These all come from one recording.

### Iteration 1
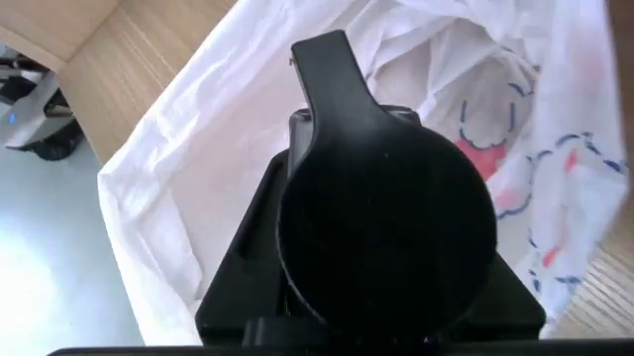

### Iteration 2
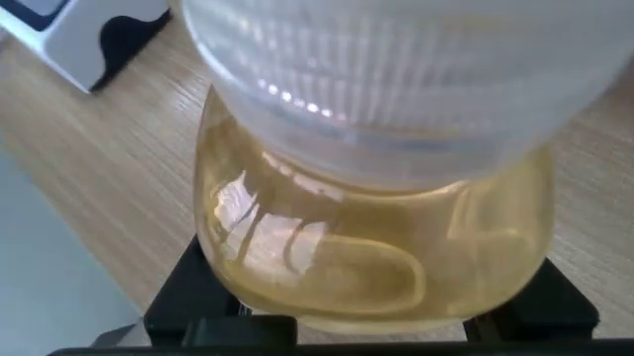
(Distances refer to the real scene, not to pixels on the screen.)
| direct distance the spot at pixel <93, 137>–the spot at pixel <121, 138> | 2.8 cm |
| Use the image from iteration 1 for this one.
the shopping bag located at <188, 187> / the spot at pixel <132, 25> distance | 29.0 cm |
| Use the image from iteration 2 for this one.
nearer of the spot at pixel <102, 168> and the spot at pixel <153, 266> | the spot at pixel <153, 266> |
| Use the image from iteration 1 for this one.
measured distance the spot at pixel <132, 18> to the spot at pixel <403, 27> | 36.2 cm |
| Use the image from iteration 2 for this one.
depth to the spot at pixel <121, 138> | 27.2 cm |
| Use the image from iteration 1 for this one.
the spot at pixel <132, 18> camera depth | 41.1 cm |
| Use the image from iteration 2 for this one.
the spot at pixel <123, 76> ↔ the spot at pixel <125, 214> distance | 14.1 cm |
